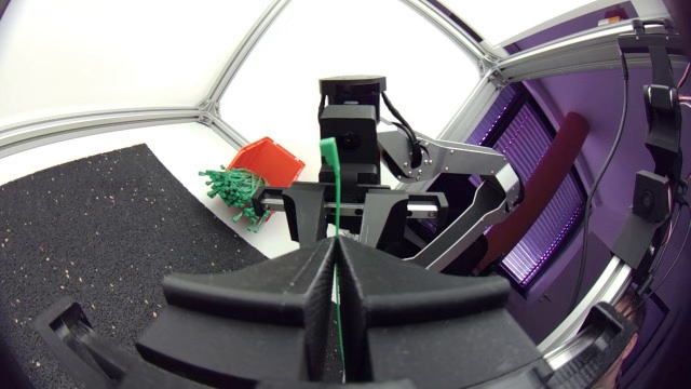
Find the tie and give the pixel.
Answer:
[336,178]

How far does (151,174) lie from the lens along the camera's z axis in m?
0.389

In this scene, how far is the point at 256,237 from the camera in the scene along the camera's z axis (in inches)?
19.35

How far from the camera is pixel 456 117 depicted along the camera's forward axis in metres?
0.694

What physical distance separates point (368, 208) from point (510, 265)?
339.7 centimetres

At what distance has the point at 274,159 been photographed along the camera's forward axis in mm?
694

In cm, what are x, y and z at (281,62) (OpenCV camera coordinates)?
(-18.0, -37.9, 74.1)

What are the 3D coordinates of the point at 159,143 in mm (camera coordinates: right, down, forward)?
(-445, -83, 500)

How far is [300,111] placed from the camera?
776 mm

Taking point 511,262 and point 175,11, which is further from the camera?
point 511,262

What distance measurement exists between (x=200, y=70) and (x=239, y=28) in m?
0.184

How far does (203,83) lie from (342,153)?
28.69 inches

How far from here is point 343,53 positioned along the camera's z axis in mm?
717

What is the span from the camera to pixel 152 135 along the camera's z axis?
0.501 m

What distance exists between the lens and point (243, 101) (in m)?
0.784

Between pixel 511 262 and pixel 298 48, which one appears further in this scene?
pixel 511 262

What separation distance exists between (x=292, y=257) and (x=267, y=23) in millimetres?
845
